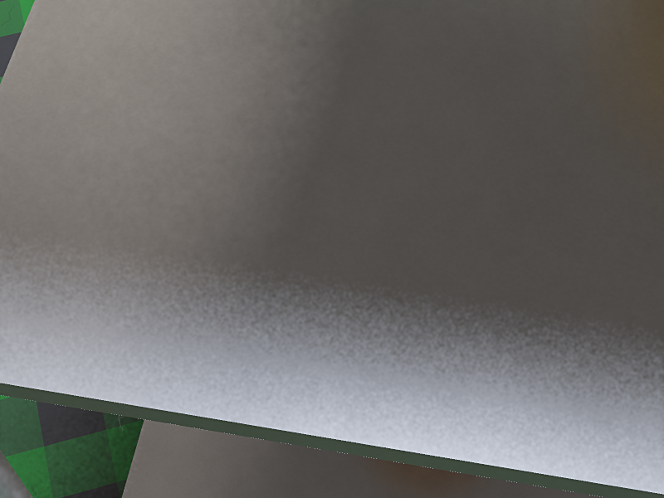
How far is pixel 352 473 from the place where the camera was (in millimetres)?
394

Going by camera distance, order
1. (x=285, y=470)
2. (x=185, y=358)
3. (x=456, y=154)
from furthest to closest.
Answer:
(x=285, y=470)
(x=456, y=154)
(x=185, y=358)

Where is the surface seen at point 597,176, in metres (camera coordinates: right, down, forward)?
(0.051, -0.014, 0.235)

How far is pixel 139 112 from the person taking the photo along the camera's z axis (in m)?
0.25

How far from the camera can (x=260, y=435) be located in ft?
0.70

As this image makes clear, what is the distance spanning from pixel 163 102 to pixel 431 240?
6.2 centimetres

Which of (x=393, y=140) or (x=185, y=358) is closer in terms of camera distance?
(x=185, y=358)

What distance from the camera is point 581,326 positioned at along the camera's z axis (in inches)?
8.60

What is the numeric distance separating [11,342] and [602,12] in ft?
0.45

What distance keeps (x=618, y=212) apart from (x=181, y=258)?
0.08 metres

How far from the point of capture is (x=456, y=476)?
0.39m

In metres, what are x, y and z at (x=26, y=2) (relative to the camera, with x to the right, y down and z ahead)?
(-0.127, -0.102, 0.510)

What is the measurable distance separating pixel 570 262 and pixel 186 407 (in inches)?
2.92

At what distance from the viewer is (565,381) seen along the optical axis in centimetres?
21.3

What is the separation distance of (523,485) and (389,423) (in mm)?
193

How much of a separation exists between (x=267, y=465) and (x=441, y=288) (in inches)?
7.43

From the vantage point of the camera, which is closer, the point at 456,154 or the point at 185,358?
the point at 185,358

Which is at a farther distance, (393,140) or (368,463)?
(368,463)

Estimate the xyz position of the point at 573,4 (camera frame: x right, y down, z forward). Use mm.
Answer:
(50, -51, 257)

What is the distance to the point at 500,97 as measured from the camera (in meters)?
0.24

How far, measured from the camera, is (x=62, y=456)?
40.6 centimetres

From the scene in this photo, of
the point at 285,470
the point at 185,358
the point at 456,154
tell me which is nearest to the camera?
the point at 185,358

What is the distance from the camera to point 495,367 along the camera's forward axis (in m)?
0.21
